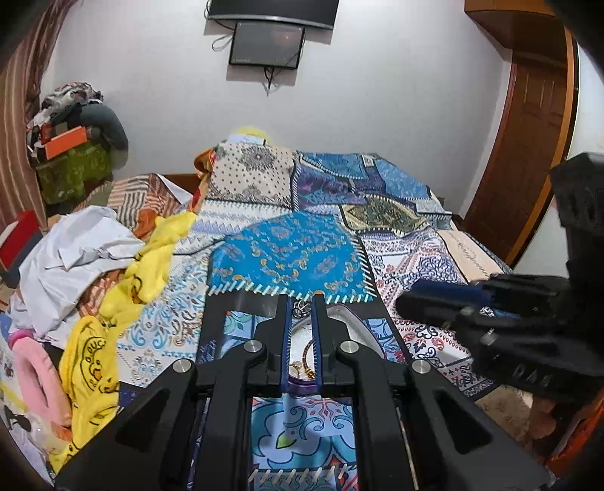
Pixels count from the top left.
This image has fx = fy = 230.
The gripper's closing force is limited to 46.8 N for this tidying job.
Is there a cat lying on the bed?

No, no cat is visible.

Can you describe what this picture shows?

A black gripper is held over a bed with a colourful patterned patchwork cover, with heaps of clothes to the left, a wooden door to the right and a dark screen on the pale wall behind.

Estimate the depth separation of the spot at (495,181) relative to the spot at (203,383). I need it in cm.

About 145.3 cm

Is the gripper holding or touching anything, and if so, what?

Nothing clearly visible in its grip

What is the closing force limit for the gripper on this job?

The closing force limit is 46.8 N.

